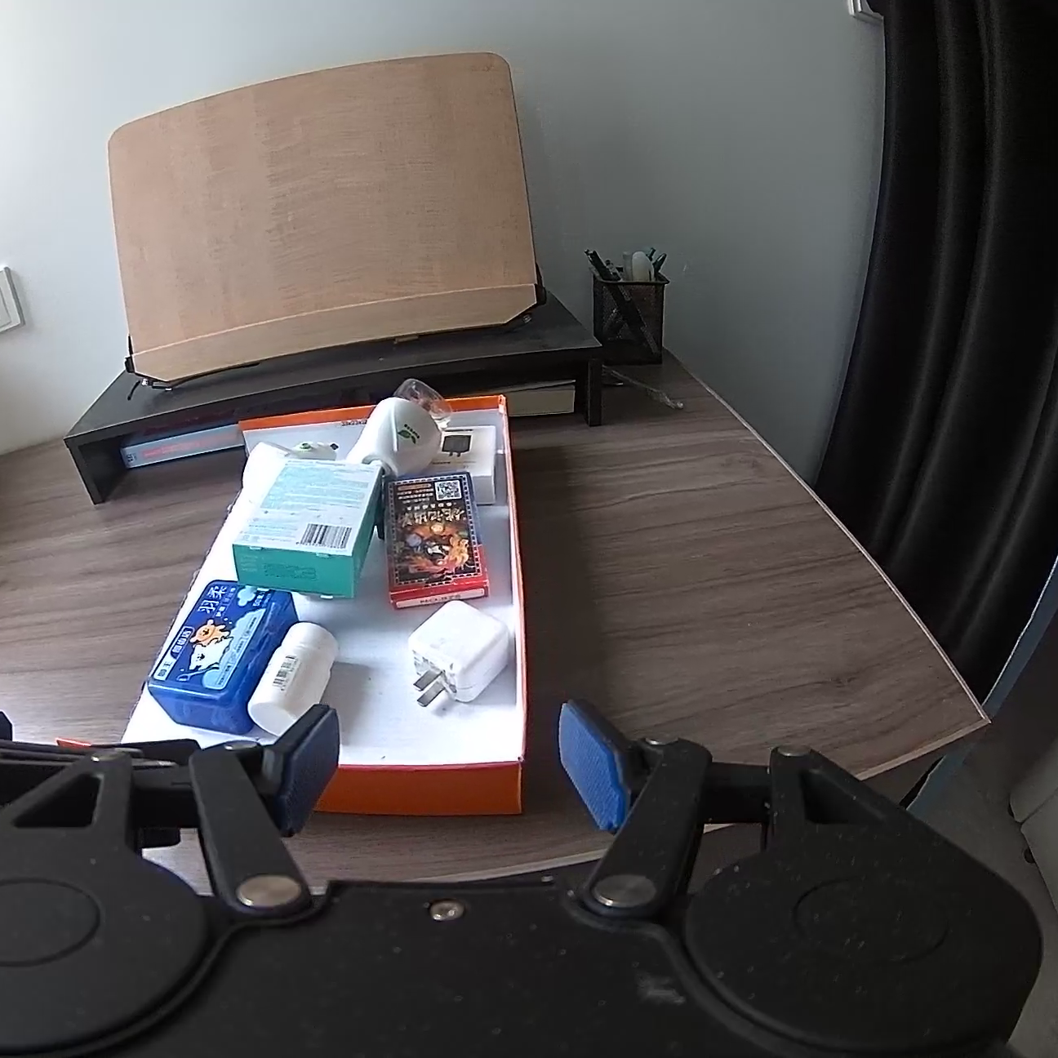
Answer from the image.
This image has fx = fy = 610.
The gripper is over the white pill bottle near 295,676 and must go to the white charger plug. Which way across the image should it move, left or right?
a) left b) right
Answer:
b
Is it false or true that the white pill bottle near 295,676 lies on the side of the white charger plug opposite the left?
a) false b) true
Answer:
a
